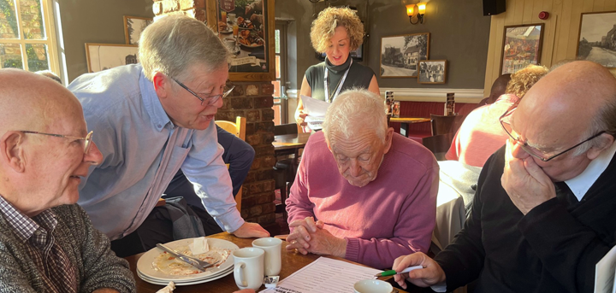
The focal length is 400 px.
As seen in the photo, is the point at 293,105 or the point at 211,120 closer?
the point at 211,120

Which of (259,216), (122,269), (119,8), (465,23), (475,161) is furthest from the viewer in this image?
(465,23)

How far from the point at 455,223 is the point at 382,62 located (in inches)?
276

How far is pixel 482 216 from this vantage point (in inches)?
54.2

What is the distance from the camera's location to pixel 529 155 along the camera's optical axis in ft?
3.73

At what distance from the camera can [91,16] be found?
4.80 metres

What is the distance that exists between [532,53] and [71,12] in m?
6.89

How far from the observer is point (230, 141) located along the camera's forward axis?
2.72 meters

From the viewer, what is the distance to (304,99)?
310 centimetres

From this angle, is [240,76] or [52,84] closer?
[52,84]

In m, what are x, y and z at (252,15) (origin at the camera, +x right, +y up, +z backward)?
(-0.42, 1.00, -3.02)

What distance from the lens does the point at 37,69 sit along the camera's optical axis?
4.70m

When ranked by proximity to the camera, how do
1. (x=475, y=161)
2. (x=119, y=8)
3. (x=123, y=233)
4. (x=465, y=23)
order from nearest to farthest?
1. (x=123, y=233)
2. (x=475, y=161)
3. (x=119, y=8)
4. (x=465, y=23)

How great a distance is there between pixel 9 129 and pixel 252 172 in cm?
249

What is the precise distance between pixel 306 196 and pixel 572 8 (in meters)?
6.58

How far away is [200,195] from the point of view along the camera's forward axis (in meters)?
1.70

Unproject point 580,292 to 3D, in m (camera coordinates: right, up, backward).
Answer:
(0.73, -0.39, -1.06)

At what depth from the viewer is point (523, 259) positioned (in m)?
1.23

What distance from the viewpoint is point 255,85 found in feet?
10.3

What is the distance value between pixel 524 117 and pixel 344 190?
0.72 metres

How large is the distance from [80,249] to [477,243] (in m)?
1.30

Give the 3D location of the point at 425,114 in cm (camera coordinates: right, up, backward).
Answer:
(235, 65, -791)
